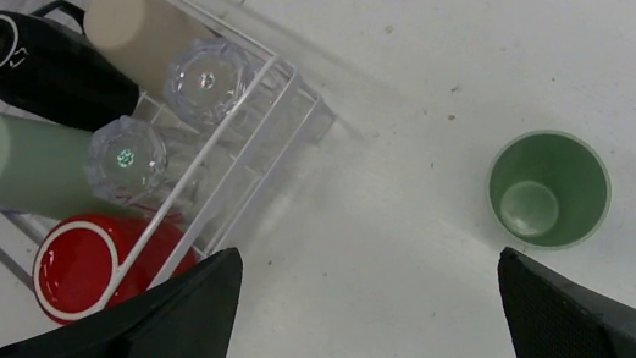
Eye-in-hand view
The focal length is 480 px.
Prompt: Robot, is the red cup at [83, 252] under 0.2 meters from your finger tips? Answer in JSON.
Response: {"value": false}

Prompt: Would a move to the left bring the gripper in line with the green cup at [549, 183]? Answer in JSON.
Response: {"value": false}

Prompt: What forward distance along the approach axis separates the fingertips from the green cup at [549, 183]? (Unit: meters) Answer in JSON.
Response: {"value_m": 0.172}

